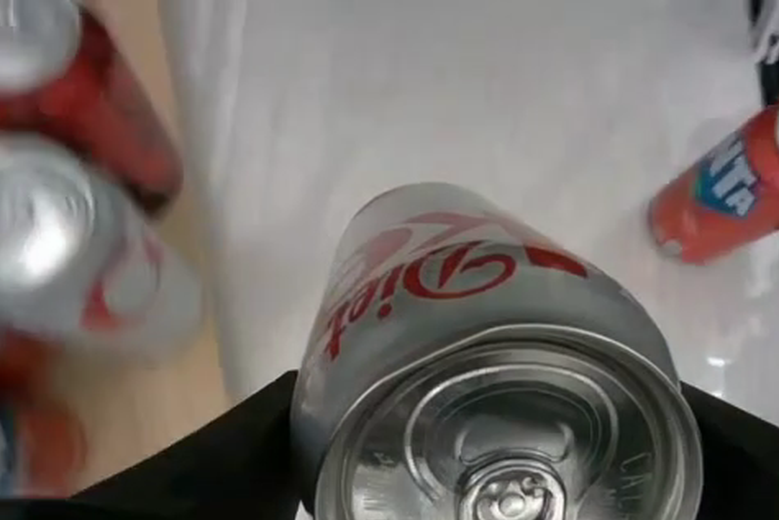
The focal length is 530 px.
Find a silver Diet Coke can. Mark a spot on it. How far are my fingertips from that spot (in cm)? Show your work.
Where the fingertips would meet: pixel (460, 394), depth ≈ 11.0 cm
Silver Diet Coke can: pixel (497, 378), depth ≈ 7.6 cm
Forward = object depth − fingertip depth = 7.6 − 11.0 = -3.4 cm
Right of the fingertips ≈ 0.2 cm
Down from the fingertips ≈ -0.8 cm
Distance = √(forward² + right² + down²) = √((-3.4)² + 0.2² + (-0.8)²) = 3.5 cm
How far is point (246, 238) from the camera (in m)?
0.355
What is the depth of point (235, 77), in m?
0.384
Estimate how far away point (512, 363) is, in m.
0.075
